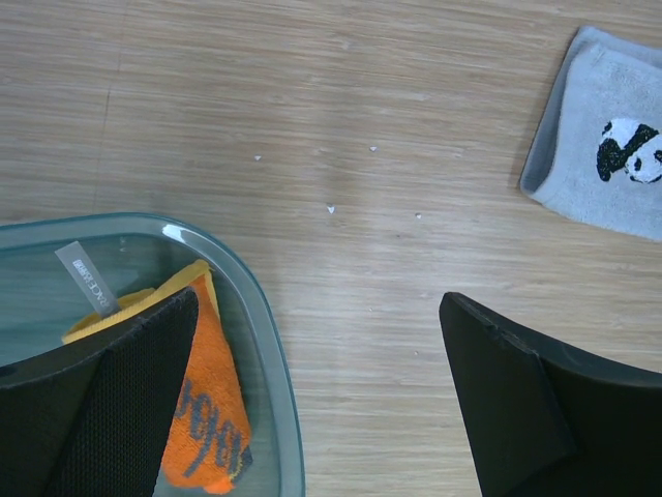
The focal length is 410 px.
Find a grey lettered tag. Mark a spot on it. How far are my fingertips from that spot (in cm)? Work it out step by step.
Where the fingertips would meet: pixel (322, 300), depth ≈ 14.9 cm
Grey lettered tag: pixel (72, 254), depth ≈ 21.4 cm
Forward = object depth - fingertip depth = 21.4 - 14.9 = 6.5 cm
Right of the fingertips ≈ -13.4 cm
Down from the fingertips ≈ -1.6 cm
Straight-line distance = √(forward² + right² + down²) = √(6.5² + (-13.4)² + (-1.6)²) = 15.0 cm
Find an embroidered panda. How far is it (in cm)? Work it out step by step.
Location: (631, 145)
Edge pixels: (629, 119), (629, 177)
Apparent size = 177 - 119 = 58 px
Physical size ≈ 4.3 cm
Depth = focal length · physical size / apparent size = 410 · 4.3 / 58 = 30.4 cm
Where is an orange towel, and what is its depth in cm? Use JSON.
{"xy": [208, 450], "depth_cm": 25.7}
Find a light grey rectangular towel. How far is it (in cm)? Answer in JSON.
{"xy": [594, 161], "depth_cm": 30.1}
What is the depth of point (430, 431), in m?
0.340
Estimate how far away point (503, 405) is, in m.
0.099
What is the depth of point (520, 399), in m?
0.090
